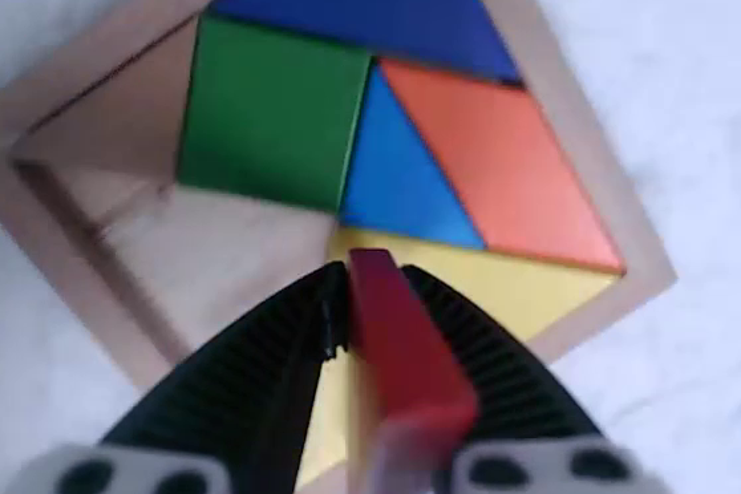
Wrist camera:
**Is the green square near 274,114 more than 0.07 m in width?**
no

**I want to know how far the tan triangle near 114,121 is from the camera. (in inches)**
approximately 5.4 in

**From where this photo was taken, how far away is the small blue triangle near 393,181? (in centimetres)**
approximately 14.8 cm

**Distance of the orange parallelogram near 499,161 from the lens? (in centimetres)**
approximately 15.2 cm

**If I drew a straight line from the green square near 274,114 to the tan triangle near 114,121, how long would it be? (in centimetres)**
approximately 3.6 cm

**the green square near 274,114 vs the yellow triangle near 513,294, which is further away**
the yellow triangle

